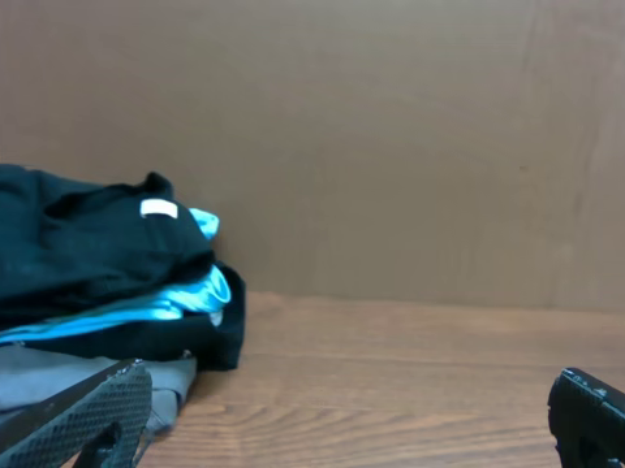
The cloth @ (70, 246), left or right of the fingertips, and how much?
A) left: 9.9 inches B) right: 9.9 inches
A
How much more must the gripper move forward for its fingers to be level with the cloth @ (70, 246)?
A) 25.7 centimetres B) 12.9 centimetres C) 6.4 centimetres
A
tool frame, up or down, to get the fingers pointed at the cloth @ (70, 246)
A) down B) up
A
